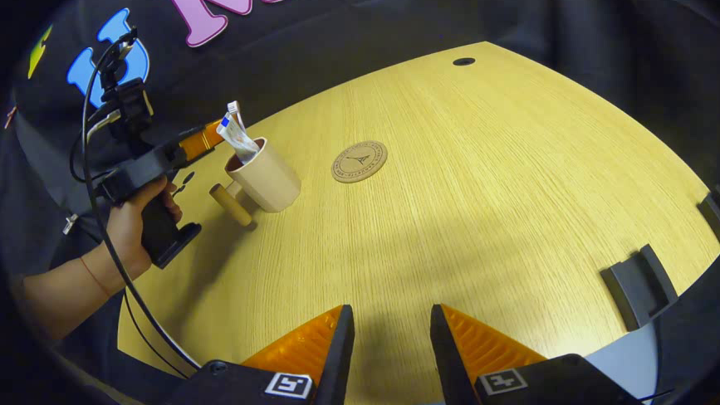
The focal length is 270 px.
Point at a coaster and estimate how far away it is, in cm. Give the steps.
Position in the image: (359, 162)
Opposite edges: (332, 175), (386, 148)
Size in pixels = sqrt((386 - 332)^2 + (175 - 148)^2) = 60 px
Physical size: about 9.3 cm
Distance from the camera = focal length * physical size / size in pixels = 270 * 9.3 / 60 = 41.9 cm
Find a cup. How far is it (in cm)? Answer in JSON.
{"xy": [266, 175], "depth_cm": 34.3}
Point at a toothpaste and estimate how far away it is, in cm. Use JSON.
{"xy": [237, 134], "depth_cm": 30.8}
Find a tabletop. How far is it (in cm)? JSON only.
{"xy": [485, 220], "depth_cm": 25.4}
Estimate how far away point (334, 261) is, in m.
0.284
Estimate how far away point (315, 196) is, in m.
0.374
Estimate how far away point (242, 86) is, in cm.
57.1
